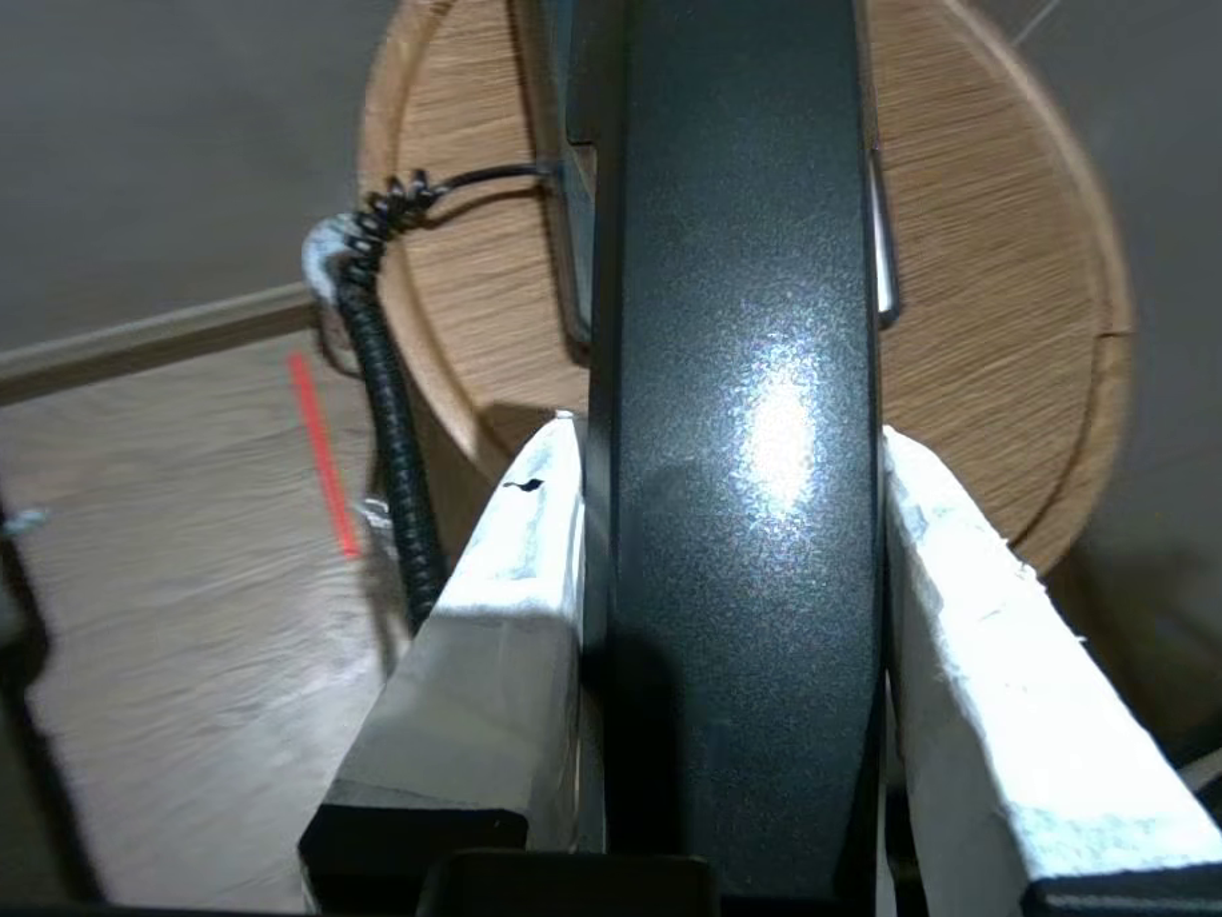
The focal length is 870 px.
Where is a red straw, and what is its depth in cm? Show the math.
Pixel: (296, 362)
Edges: (295, 353), (351, 559)
Size in pixels = √((351 − 295)² + (559 − 353)²) = 213 px
Actual size ≈ 23.9 cm
Distance = focal length × actual size / size in pixels = 870 × 23.9 / 213 = 97.6 cm
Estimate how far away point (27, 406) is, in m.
0.846
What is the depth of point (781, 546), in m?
0.100
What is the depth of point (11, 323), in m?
0.721
